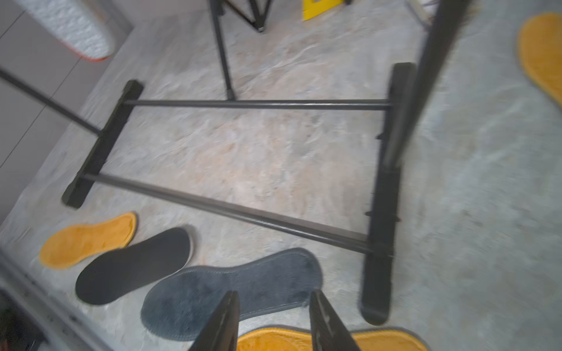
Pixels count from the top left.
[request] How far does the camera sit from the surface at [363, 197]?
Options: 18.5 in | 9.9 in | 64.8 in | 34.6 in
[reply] 9.9 in
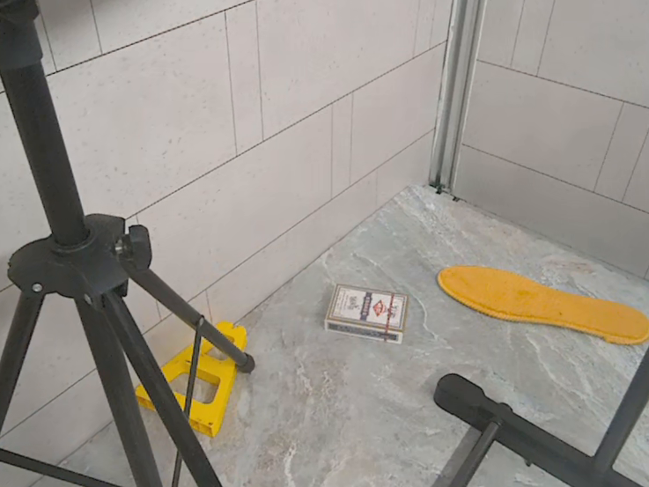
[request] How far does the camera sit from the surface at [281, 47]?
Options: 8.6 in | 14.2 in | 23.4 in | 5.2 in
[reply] 23.4 in
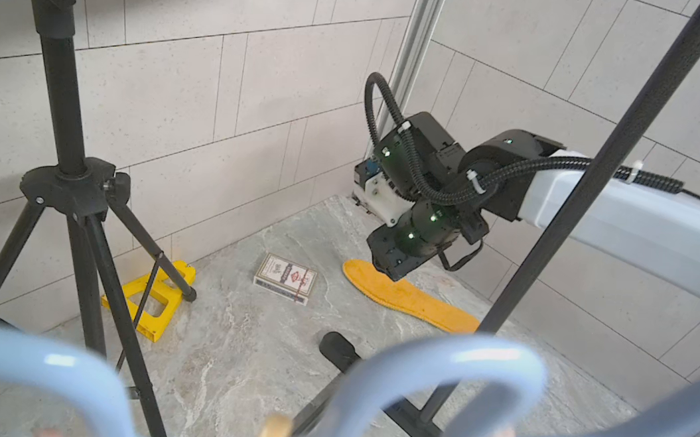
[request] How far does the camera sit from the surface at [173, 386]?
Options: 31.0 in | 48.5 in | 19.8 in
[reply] 19.8 in
